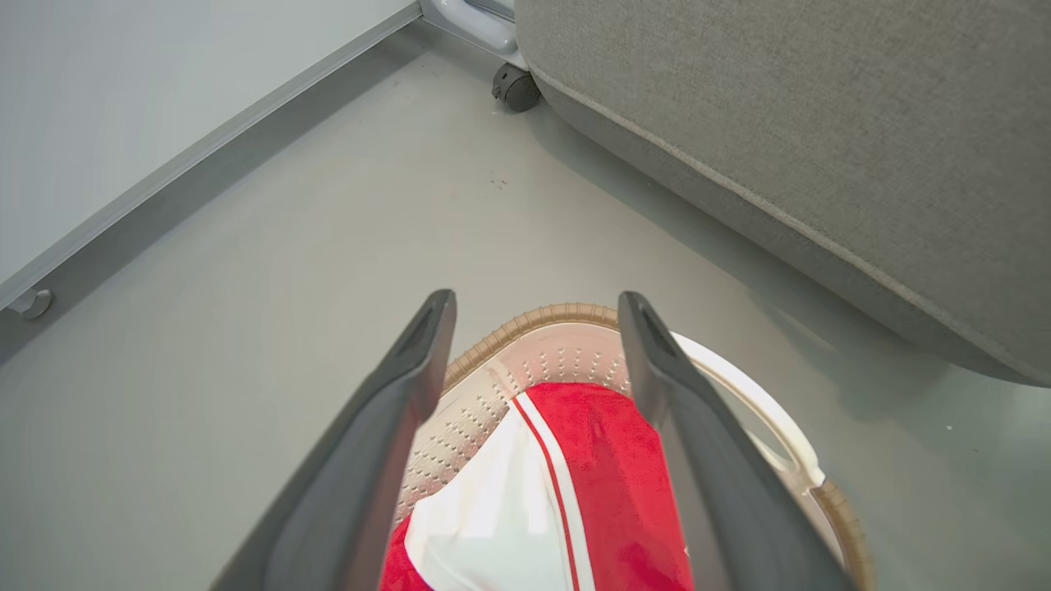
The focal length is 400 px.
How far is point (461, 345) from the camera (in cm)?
38.4
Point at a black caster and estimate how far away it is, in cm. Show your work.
Pixel: (516, 86)
Opposite edges: (497, 70), (533, 106)
Apparent span = sqrt((533 - 497)^2 + (106 - 70)^2) = 51 px
Real span: about 6.1 cm
Depth = focal length * real span / apparent span = 400 * 6.1 / 51 = 47.8 cm
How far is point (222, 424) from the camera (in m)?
0.361
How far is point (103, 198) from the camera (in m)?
0.381
